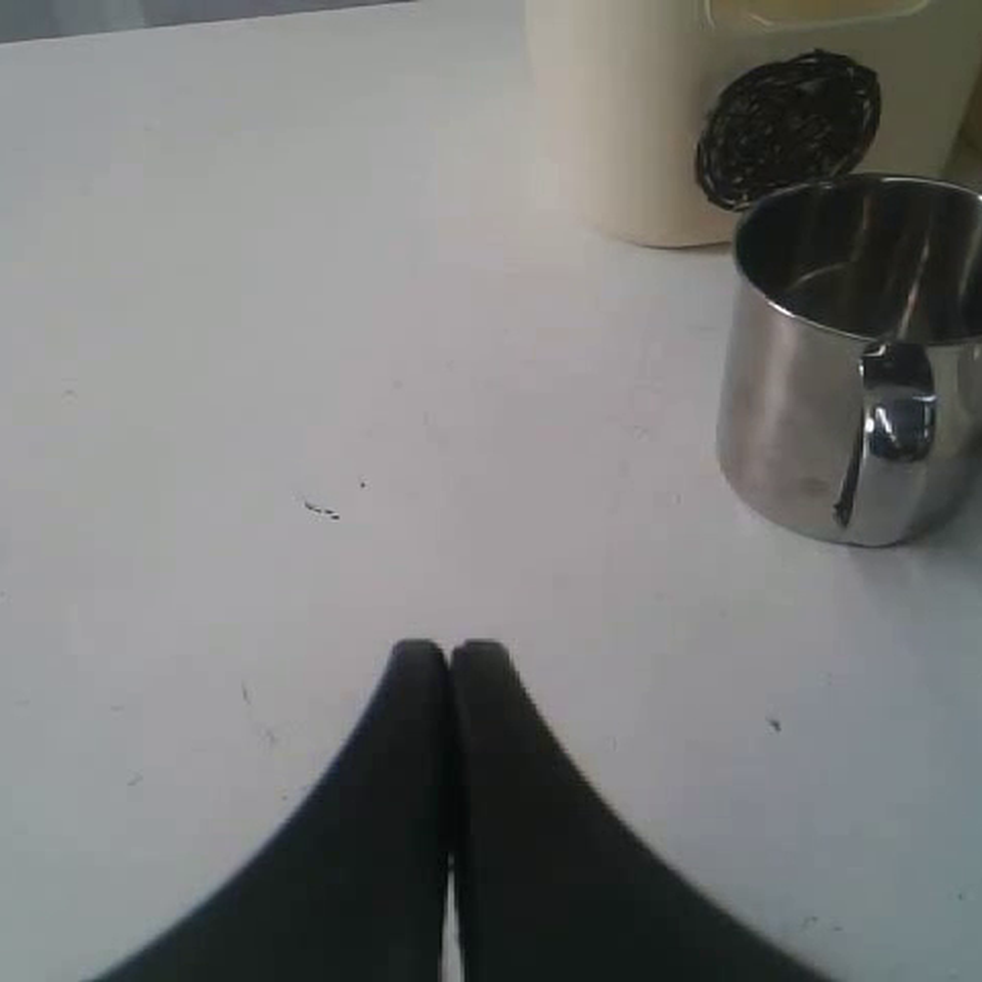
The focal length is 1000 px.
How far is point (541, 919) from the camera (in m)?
0.065
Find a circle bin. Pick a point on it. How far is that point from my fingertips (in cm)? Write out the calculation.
Where the fingertips would meet: pixel (448, 714), depth ~ 12.0 cm
Circle bin: pixel (715, 113), depth ~ 37.4 cm
Ahead = object depth - fingertip depth = 37.4 - 12.0 = 25.4 cm
Right of the fingertips ~ 10.2 cm
Down from the fingertips ~ -15.4 cm
Distance = sqrt(ahead**2 + right**2 + down**2) = sqrt(25.4**2 + 10.2**2 + (-15.4)**2) = 31.4 cm
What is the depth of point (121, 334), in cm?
42.2
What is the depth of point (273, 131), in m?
0.551
